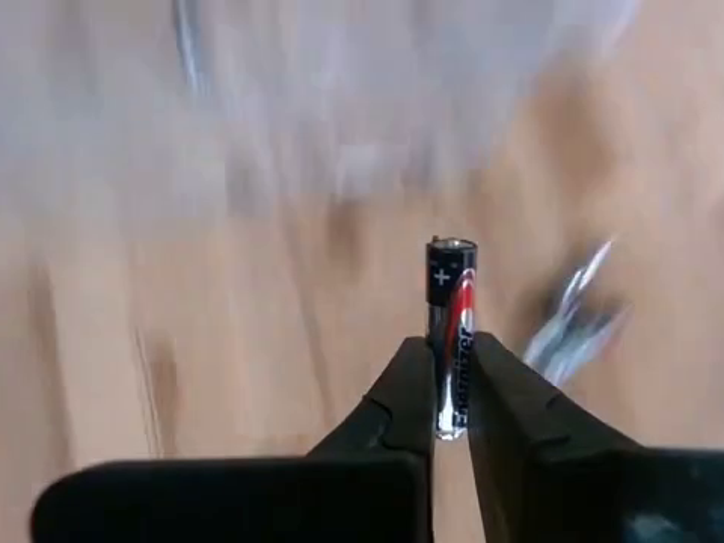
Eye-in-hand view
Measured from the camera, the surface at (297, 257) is 26.1 centimetres away.
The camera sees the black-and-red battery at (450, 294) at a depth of 9.4 centimetres.
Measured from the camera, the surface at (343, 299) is 25.5 centimetres away.
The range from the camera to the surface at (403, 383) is 7.8 centimetres.
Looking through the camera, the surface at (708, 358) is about 23.3 centimetres away.
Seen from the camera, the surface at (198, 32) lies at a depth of 28.9 centimetres.
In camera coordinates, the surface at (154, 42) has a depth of 29.0 centimetres.
